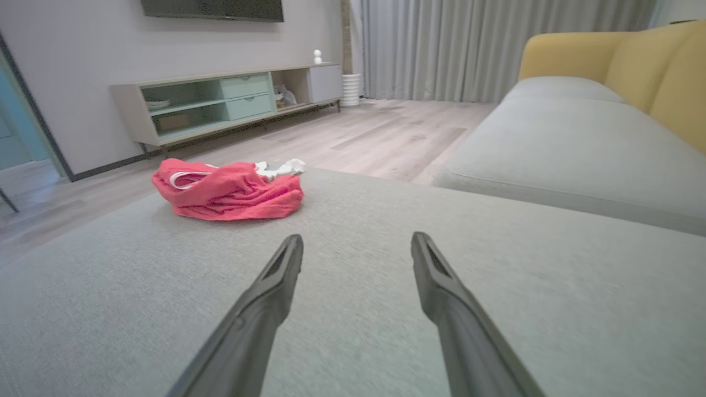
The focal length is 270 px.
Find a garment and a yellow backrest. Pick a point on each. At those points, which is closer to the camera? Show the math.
Garment: at (228, 191), depth ≈ 35.6 cm
Yellow backrest: at (634, 54), depth ≈ 139.2 cm
Comparison: 35.6 < 139.2
Closer to the camera: garment
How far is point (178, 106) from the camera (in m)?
1.79
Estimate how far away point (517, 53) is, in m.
2.85
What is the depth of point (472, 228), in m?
0.31
